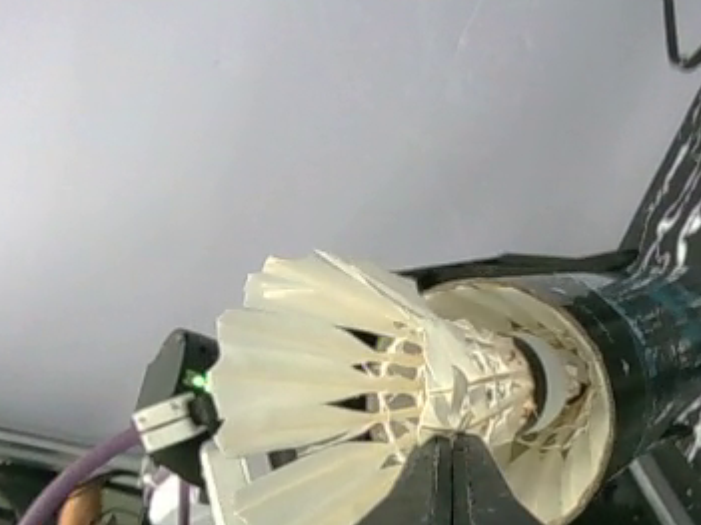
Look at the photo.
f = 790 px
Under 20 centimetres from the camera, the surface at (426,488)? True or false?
True.
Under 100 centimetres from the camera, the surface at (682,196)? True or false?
True.
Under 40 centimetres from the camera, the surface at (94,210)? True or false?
False.
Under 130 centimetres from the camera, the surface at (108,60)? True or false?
True.
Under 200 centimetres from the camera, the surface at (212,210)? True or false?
True.
